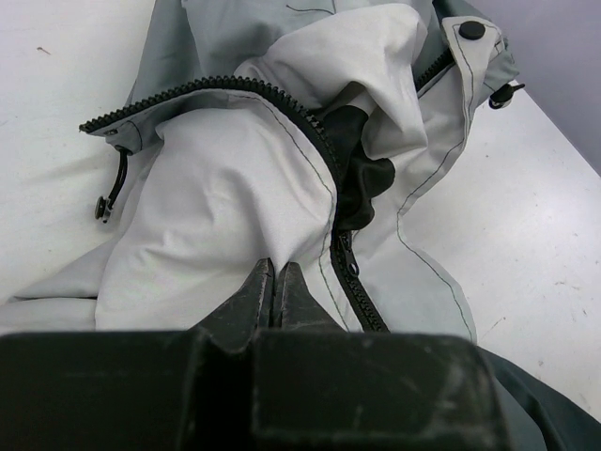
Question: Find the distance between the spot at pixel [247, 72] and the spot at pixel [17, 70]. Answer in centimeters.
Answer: Roughly 20.8 centimeters in a straight line.

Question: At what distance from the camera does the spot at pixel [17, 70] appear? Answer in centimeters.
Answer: It's 27.1 centimeters away.

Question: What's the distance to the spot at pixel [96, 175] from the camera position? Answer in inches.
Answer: Its depth is about 10.2 inches.

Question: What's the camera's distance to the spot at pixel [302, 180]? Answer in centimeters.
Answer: Depth: 15.7 centimeters.

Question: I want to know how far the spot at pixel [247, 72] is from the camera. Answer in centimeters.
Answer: That's 18.0 centimeters.

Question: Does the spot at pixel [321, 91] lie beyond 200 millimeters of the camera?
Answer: no

